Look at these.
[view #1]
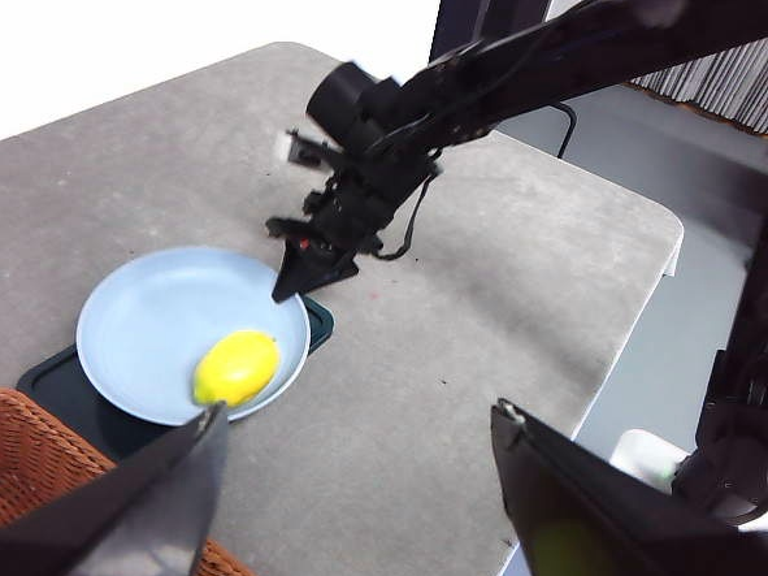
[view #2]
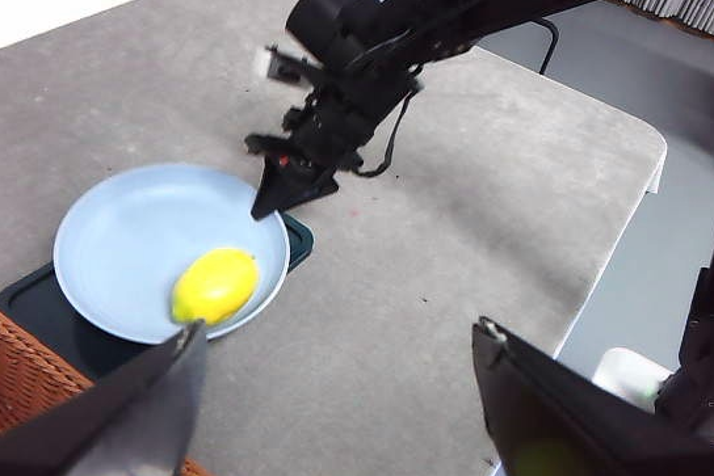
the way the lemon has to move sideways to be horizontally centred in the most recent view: right.
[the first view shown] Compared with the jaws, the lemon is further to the left in the image.
